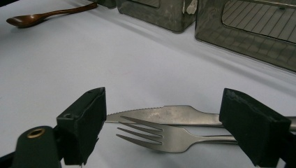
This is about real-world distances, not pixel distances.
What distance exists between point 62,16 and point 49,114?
0.835 feet

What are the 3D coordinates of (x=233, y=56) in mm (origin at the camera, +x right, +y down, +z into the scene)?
(103, -32, 181)

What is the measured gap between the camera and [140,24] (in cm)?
25.9

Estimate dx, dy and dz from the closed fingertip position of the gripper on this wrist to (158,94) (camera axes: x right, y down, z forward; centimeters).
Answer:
(0.2, 0.5, 5.0)

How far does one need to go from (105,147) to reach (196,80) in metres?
0.114

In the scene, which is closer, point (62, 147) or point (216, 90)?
point (62, 147)

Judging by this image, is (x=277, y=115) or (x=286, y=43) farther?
(x=286, y=43)

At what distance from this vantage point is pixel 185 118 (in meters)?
0.141

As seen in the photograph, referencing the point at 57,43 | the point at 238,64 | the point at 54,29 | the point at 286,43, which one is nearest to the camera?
the point at 286,43

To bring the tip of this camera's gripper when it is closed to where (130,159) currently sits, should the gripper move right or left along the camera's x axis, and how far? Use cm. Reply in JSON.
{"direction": "left", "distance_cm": 2.3}

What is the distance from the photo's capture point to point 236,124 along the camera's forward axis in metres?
0.080

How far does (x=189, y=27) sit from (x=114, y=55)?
12.1 centimetres

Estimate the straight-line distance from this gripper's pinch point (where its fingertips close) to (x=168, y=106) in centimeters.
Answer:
4.4

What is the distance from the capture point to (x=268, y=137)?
61 millimetres

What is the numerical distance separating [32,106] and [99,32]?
0.152 m

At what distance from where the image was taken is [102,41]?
24.3cm

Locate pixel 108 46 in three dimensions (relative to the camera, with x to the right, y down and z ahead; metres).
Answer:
(-0.061, -0.057, 0.233)

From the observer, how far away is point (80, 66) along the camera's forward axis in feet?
0.696

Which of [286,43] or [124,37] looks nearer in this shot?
[286,43]

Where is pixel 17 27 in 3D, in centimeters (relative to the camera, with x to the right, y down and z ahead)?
(-28.3, -12.3, 32.6)

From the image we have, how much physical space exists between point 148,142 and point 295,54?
162mm

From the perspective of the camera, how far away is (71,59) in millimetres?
226

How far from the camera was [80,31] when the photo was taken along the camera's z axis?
0.902ft

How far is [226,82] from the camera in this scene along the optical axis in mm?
160

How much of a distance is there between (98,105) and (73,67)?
15.9cm

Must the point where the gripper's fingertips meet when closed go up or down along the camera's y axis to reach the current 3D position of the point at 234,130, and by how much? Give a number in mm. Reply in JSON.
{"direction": "down", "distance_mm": 19}

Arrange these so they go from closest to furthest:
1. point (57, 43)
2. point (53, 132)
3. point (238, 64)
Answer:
point (53, 132), point (238, 64), point (57, 43)
